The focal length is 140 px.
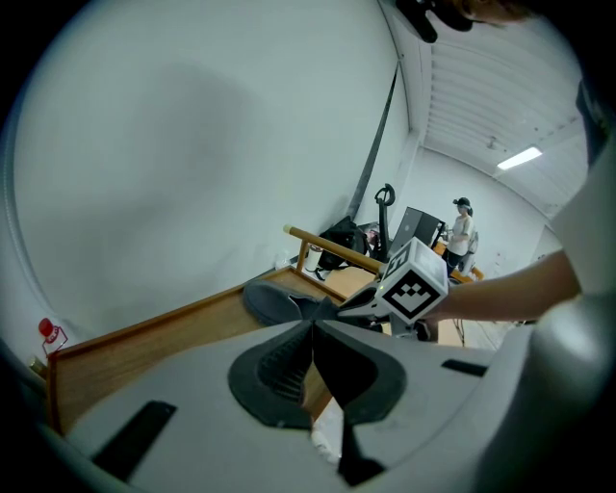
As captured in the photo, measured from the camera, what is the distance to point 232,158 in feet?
1.102

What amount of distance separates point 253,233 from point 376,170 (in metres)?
1.446

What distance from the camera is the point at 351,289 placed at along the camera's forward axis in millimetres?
799

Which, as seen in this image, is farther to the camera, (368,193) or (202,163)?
(368,193)

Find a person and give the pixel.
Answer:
[460, 231]

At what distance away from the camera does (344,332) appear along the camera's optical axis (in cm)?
8.3

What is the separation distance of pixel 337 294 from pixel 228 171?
0.457 m

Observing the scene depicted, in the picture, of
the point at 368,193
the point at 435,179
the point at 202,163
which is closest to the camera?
the point at 202,163

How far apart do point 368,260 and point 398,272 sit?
0.631 ft

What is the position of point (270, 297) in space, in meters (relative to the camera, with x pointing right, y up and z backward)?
(-0.081, -0.107, -0.292)

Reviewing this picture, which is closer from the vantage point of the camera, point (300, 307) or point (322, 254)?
point (300, 307)

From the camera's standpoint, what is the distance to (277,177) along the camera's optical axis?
506 mm

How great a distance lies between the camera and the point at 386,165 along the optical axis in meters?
1.570

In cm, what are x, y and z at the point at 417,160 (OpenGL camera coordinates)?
(258.2, 206.6, -267.6)

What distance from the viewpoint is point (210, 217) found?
1.169 feet

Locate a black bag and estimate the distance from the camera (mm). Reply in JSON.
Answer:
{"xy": [342, 237], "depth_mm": 969}

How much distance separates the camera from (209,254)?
39.3cm

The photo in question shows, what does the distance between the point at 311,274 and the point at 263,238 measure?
1.514ft

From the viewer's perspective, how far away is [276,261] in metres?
0.716
